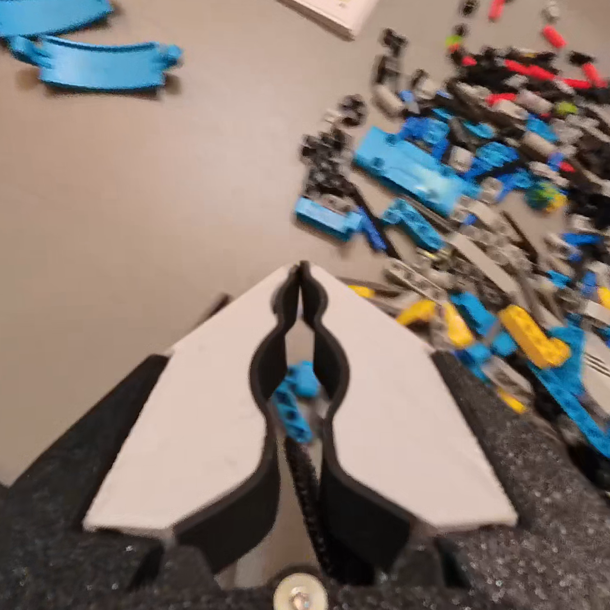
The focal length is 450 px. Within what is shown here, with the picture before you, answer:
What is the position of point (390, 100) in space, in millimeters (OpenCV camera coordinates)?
(45, -105, 235)

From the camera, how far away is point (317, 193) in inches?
8.70

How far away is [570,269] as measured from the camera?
23.4cm

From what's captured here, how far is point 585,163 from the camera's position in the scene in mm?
248

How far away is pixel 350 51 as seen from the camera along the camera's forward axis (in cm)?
24.7

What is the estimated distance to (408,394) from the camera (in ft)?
0.28

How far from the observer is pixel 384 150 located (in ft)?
0.75

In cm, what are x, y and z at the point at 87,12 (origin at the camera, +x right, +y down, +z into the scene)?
(-10.4, -14.1, 22.1)

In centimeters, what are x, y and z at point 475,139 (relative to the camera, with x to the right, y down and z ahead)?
(9.2, -8.9, 24.4)

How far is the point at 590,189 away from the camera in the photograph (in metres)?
0.25

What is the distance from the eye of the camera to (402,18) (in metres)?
0.26

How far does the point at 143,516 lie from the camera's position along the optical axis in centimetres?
6.4
